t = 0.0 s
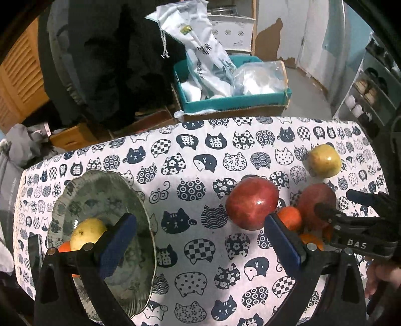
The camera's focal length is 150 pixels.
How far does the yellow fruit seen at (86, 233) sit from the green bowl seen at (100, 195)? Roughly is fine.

0.10 m

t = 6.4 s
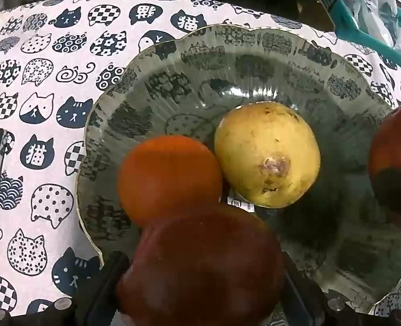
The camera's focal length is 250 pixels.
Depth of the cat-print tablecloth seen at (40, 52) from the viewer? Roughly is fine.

0.22 m

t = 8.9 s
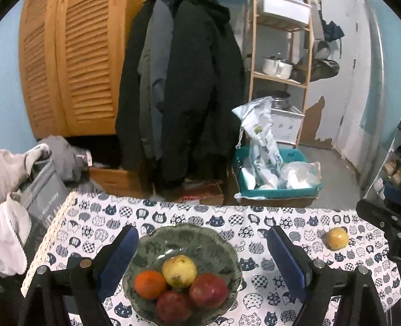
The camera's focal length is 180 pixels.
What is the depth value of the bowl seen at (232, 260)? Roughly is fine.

0.32 m

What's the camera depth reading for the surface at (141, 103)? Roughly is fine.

0.55 m

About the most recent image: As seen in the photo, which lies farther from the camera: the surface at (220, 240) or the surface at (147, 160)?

The surface at (147, 160)

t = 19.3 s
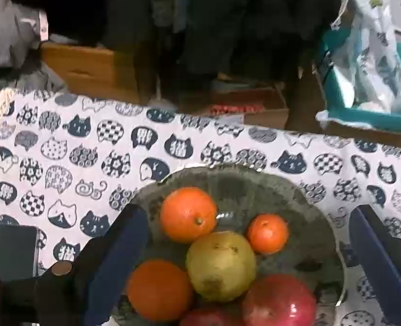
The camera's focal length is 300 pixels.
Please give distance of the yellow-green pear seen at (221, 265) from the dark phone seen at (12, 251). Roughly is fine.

0.26 m

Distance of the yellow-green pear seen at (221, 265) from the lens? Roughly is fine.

0.26 m

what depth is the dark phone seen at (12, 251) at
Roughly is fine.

0.31 m

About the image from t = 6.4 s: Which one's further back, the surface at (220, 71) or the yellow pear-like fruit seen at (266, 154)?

The surface at (220, 71)

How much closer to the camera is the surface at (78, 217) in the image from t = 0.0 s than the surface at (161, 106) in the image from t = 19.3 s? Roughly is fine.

0.66 m

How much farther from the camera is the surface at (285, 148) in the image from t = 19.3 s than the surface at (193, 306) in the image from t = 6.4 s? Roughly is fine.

0.32 m

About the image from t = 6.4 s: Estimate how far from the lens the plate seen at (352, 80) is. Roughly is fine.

0.18 m

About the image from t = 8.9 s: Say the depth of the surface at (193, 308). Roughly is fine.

0.24 m

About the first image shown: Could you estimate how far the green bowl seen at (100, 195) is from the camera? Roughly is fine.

0.24 m

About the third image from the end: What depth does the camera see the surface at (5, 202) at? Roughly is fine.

0.16 m

